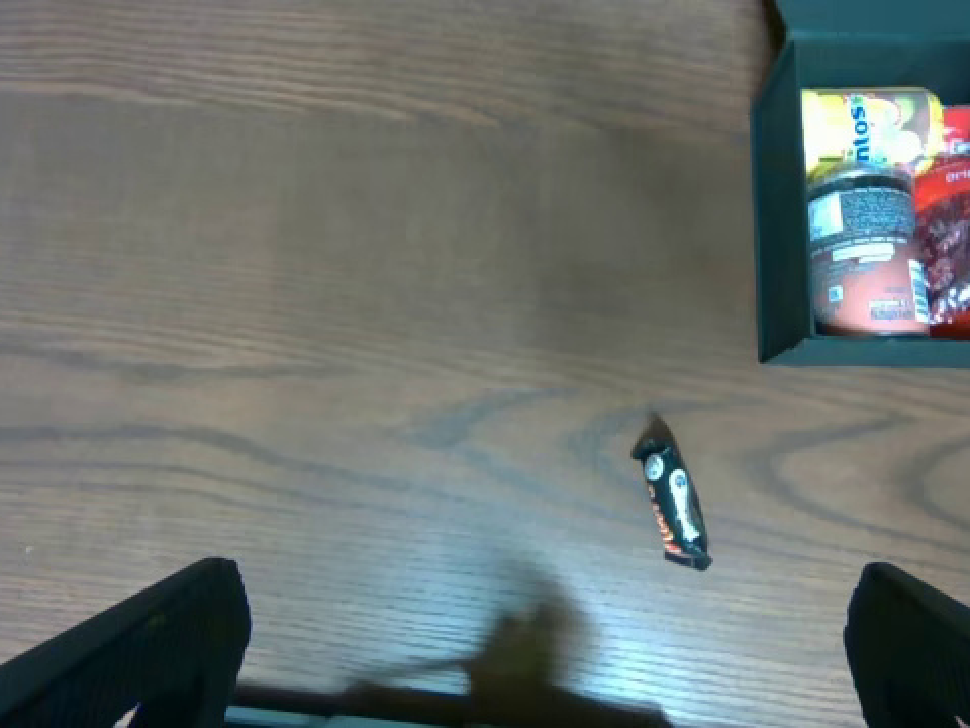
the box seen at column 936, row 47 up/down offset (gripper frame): 71 millimeters up
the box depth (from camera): 377 millimeters
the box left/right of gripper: right
